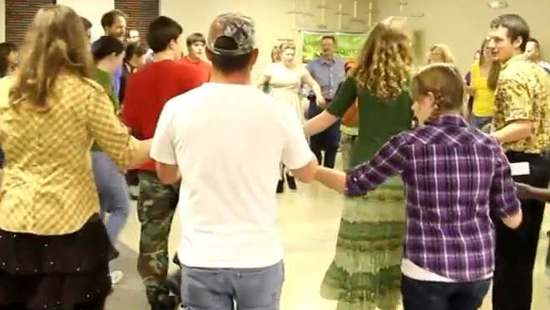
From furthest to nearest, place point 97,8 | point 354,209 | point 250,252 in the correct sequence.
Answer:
point 97,8, point 354,209, point 250,252

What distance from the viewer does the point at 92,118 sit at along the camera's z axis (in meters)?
2.50

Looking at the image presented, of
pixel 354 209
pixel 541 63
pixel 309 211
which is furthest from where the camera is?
pixel 309 211

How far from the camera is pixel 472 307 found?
2665 mm

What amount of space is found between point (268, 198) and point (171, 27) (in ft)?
6.07

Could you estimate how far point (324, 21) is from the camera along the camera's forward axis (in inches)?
551

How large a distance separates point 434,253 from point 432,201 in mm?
166

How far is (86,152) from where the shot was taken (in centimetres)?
256

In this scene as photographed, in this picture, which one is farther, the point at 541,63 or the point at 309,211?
the point at 309,211

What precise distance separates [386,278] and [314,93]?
472 cm

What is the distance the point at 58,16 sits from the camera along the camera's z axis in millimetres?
2444

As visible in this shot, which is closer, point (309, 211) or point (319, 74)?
point (309, 211)

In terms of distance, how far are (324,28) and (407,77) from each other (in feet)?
35.3

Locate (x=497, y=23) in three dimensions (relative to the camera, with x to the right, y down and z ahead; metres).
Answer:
(1.10, -0.65, 4.01)

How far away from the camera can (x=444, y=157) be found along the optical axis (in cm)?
257

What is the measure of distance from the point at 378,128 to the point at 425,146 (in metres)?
0.84

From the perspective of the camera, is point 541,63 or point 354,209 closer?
point 354,209

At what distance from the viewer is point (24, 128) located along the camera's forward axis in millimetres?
2437

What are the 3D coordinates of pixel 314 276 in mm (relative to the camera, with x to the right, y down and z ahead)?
(247, 775, 5159)

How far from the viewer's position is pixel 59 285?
249 centimetres

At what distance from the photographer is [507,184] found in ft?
8.76

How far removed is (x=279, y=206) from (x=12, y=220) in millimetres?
4856

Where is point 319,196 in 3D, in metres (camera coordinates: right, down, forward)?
(0.43, 0.40, 7.90)
